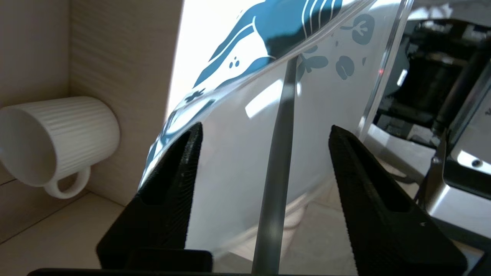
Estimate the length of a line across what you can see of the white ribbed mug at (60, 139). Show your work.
True size ≈ 12.1 cm
Edge pixels: (60, 98), (60, 198)
Apparent size = 198 − 98 = 100 px
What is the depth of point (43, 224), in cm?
31.4
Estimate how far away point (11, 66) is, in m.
0.268
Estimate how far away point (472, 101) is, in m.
0.330
